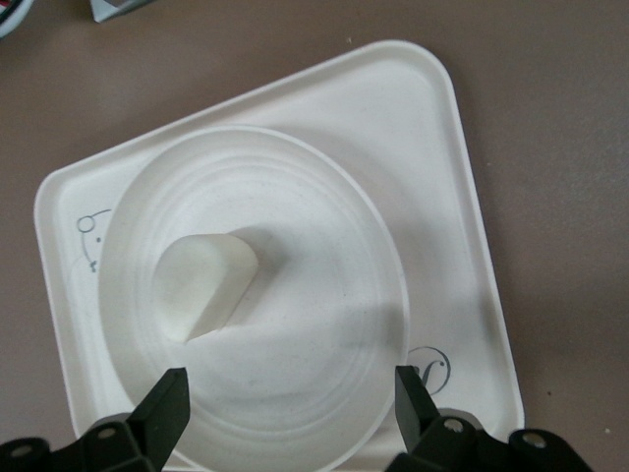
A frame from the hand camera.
For the TCP to aim directly at the plate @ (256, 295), the required in-plane correction is 25mm to the left and 17mm up.
The in-plane displacement between the gripper axis and the bun amounts to 46mm to the left and 31mm up.
The depth of the plate is 229mm.
Along the tool axis, the bun sits beyond the tool tip by 35mm.
